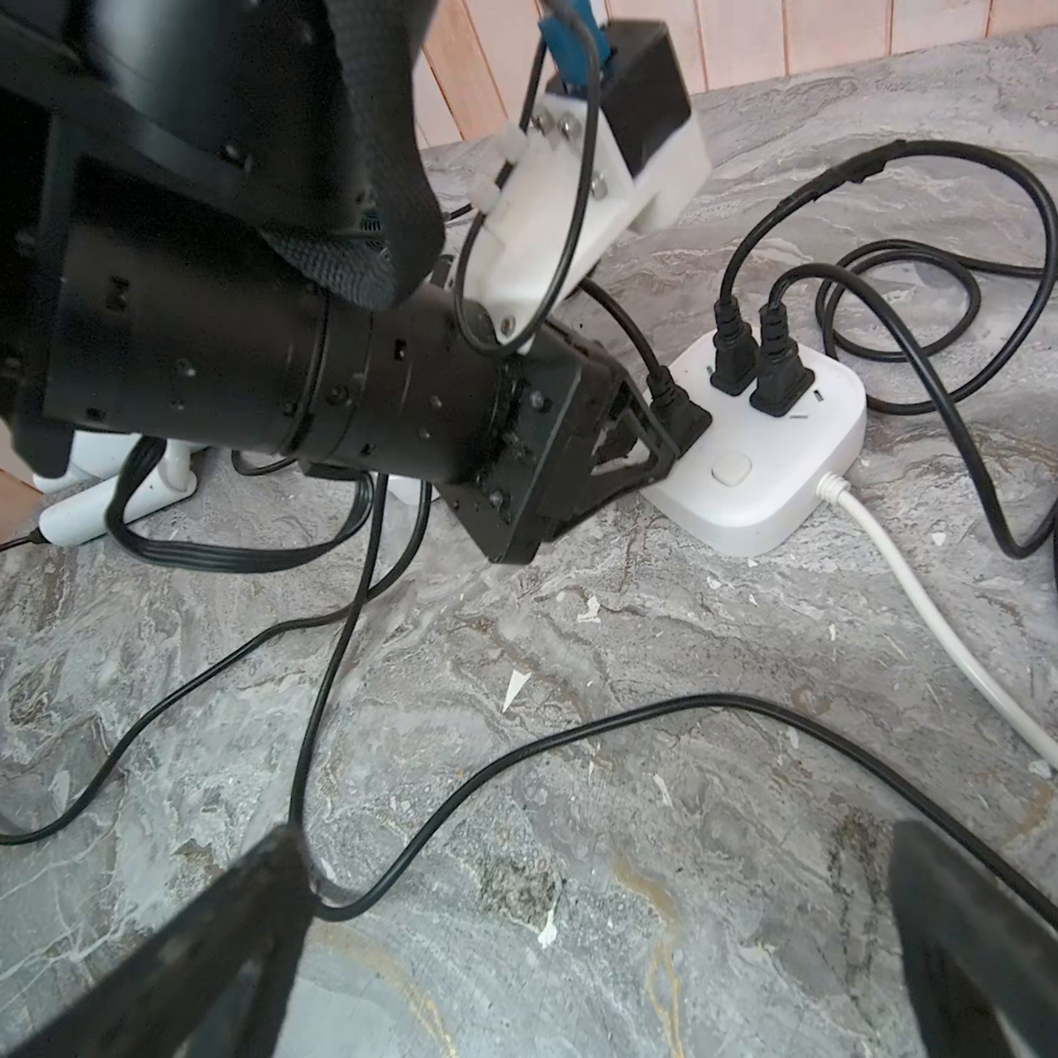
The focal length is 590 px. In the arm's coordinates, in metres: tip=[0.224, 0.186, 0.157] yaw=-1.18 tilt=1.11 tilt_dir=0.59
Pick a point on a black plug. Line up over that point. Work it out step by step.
Black plug: pixel (733, 339)
Spot straight below the gripper: (753, 919)
Gap right in the image: about 0.028 m (measured in the arm's xy plane; from this camera angle, the point appears left of the landing spot)
Gap up in the image: about 0.207 m
Image right, in the arm's axes = (cos(yaw), sin(yaw)) = (cos(-1.18), sin(-1.18)) = (0.381, -0.925)
Image up, in the arm's axes = (-sin(yaw), cos(yaw)) = (0.925, 0.381)
Move = gap right * image right + gap up * image up = 0.028 * (0.381, -0.925) + 0.207 * (0.925, 0.381) = (0.202, 0.053) m
New position = tip + move = (0.224, 0.186) + (0.202, 0.053) = (0.426, 0.239) m
Length of the move = sqrt(0.202^2 + 0.053^2) = 0.209 m
Lined up before moving (within 0.02 m)? 0.209 >= 0.02, so no
